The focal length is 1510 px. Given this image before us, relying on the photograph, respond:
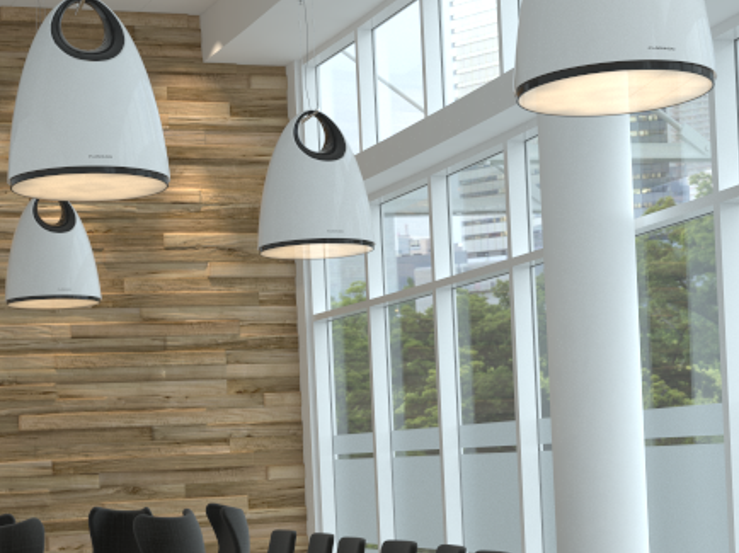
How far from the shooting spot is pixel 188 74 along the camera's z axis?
1770cm

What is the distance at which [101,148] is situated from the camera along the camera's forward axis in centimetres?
800

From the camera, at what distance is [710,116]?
10347 millimetres

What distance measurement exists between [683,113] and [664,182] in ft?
1.75

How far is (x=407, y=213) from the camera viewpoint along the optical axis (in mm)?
15607

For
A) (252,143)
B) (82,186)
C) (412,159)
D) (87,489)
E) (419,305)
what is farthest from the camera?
(252,143)

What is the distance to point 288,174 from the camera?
437 inches

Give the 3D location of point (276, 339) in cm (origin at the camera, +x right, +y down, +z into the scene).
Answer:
(-108, 74, 1759)

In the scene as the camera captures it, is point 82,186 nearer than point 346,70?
Yes

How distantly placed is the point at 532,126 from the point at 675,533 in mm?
3744

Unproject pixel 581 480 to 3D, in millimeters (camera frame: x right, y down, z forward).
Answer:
(1493, 1436, 10565)

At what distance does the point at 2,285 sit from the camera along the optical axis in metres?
16.7

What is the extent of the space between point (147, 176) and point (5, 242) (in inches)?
358

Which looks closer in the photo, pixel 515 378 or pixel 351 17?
pixel 515 378

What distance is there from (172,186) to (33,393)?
2.87 meters

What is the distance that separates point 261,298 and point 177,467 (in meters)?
2.20

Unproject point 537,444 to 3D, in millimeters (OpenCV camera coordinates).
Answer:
(1454, 1460, 13041)

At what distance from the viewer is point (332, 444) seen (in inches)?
683

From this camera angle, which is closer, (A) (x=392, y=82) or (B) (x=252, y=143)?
(A) (x=392, y=82)

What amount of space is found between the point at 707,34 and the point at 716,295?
4201 millimetres

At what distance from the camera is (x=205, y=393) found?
17283 millimetres

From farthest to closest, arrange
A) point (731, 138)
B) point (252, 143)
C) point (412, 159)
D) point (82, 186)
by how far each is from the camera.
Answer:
1. point (252, 143)
2. point (412, 159)
3. point (731, 138)
4. point (82, 186)

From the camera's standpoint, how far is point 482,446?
46.0 feet
